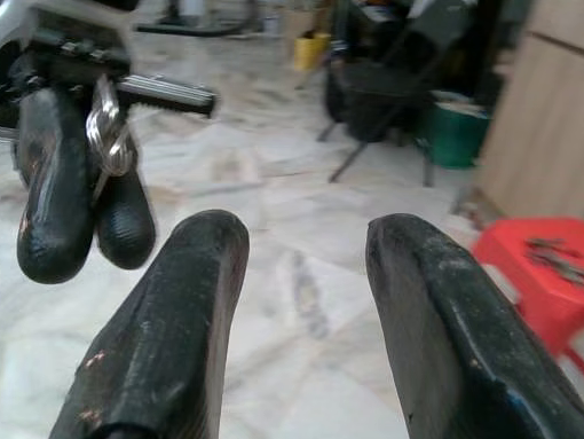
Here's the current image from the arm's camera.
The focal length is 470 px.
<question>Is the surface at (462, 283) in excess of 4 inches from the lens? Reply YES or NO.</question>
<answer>NO</answer>
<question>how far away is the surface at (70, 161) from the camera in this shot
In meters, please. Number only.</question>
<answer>0.140</answer>
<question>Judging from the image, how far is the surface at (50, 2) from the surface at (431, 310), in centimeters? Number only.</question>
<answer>19.3</answer>
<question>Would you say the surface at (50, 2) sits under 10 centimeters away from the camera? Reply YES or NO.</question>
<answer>NO</answer>
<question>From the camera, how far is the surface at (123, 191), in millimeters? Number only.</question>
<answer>144</answer>
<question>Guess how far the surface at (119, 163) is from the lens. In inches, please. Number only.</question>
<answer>5.2</answer>
